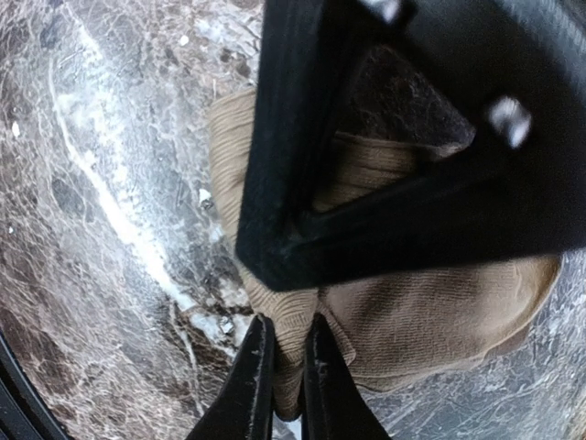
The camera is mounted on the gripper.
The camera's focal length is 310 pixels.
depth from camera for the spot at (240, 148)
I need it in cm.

About 8.0 cm from the camera.

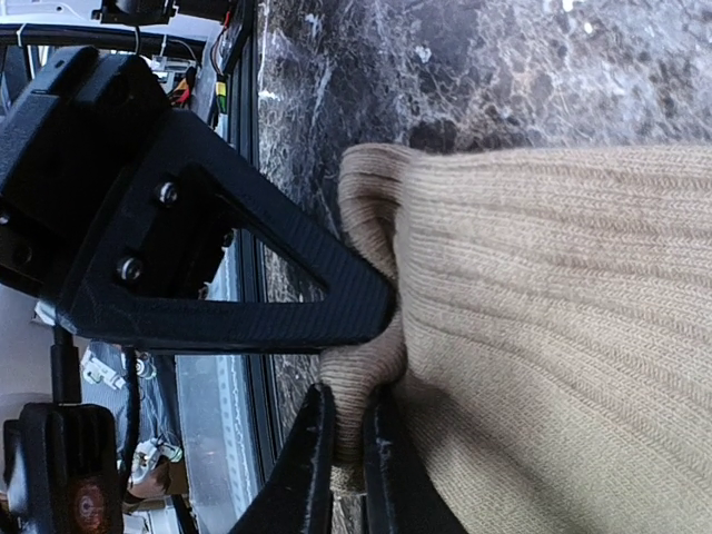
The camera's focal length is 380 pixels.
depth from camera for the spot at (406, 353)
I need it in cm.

About 8.8 cm from the camera.

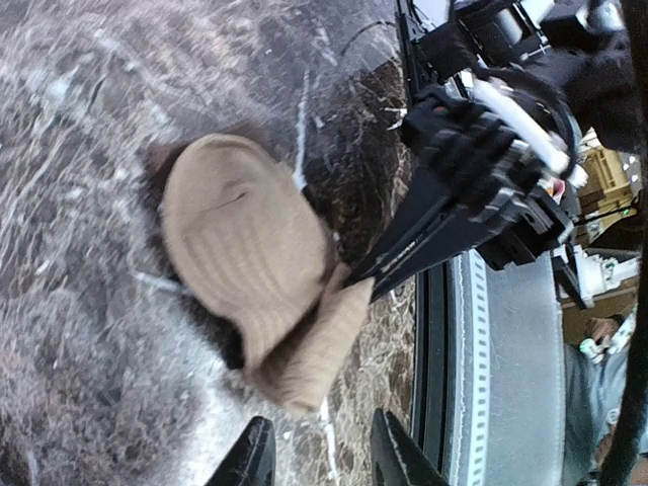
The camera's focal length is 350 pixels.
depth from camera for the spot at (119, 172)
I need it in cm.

About 12.7 cm from the camera.

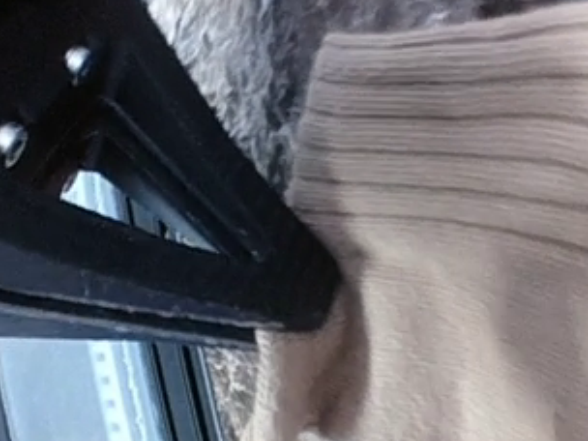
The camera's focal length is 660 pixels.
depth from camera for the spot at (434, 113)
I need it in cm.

About 11.5 cm from the camera.

